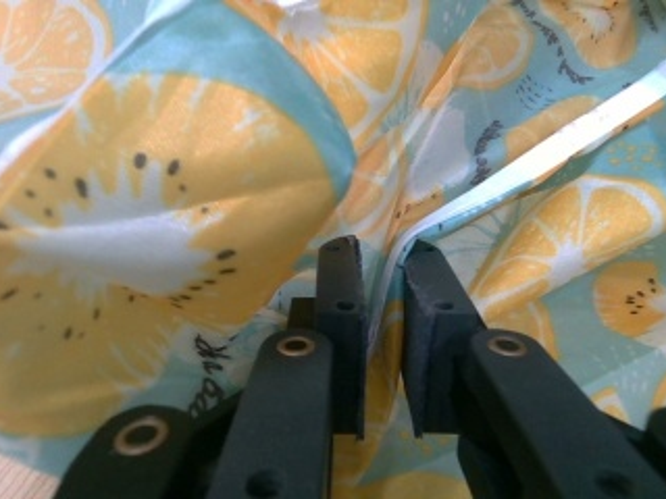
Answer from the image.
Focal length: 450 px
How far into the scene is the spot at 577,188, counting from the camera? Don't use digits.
fourteen centimetres
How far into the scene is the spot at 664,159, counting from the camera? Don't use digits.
fourteen centimetres
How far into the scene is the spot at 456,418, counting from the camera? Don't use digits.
seven centimetres
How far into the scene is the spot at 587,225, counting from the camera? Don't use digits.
twelve centimetres
